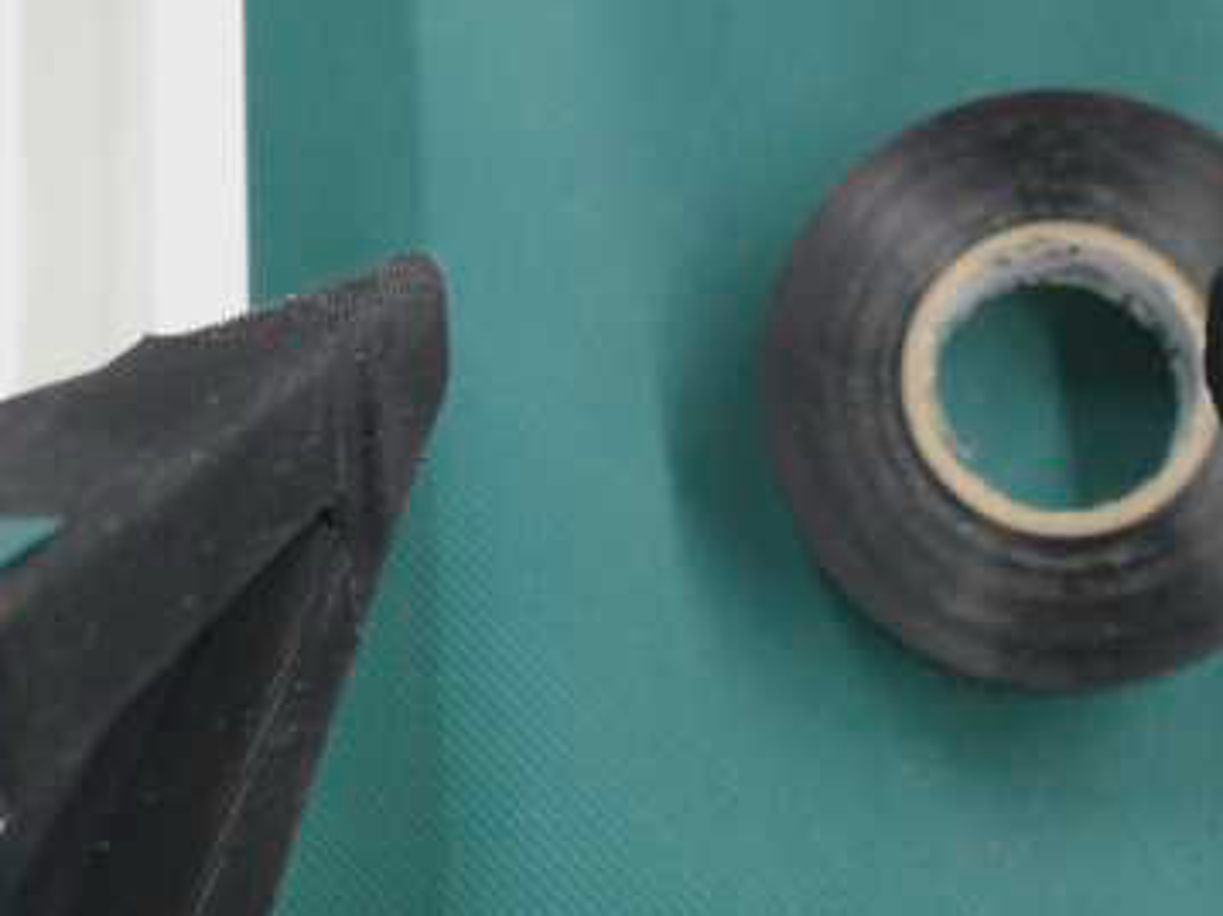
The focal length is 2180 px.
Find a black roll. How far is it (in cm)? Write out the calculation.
Pixel: (1091, 189)
Opposite edges: (978, 675), (1093, 94)
Apparent span = √((1093 − 978)² + (675 − 94)²) = 592 px
Physical span ≈ 7.0 cm
Depth = focal length × physical span ÷ apparent span = 2180 × 7.0 ÷ 592 = 25.8 cm
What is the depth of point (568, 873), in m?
0.256
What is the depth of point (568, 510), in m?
0.269
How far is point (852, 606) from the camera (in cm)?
26.4
